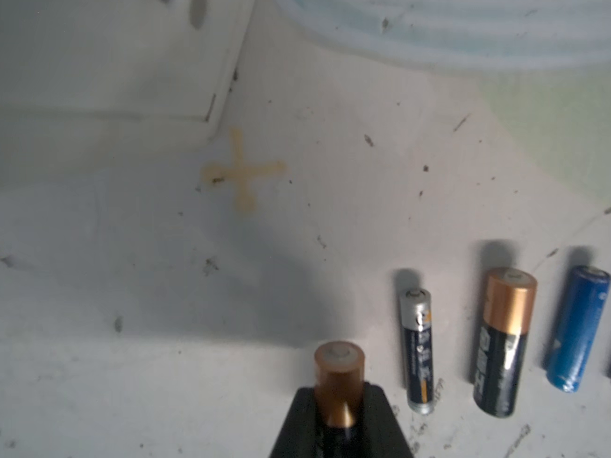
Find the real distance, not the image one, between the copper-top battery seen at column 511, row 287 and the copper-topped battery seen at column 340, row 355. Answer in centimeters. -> 5.6 centimeters
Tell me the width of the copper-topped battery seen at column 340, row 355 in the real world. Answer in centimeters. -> 1.2 centimeters
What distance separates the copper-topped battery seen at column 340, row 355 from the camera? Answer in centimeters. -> 8.6 centimeters
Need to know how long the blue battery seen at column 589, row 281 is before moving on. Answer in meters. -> 0.044 meters
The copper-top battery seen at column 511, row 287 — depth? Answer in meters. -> 0.097 meters
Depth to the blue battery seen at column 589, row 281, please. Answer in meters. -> 0.103 meters
